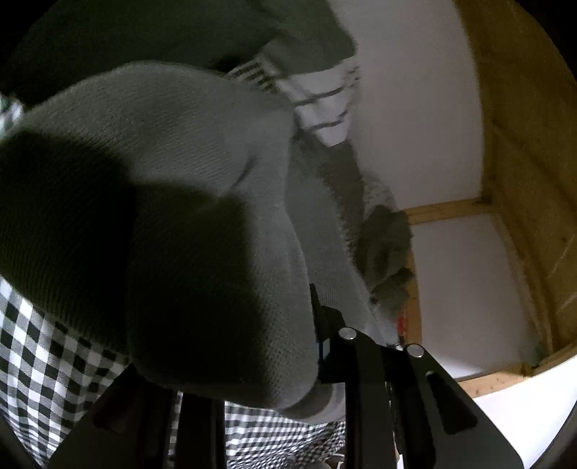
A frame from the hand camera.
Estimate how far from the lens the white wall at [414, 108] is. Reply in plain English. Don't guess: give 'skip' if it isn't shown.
I'd say 84.1 cm.
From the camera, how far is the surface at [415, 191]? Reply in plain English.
I'd say 121.6 cm.
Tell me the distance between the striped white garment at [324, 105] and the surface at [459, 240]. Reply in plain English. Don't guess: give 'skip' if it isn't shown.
That's roughly 127.3 cm.
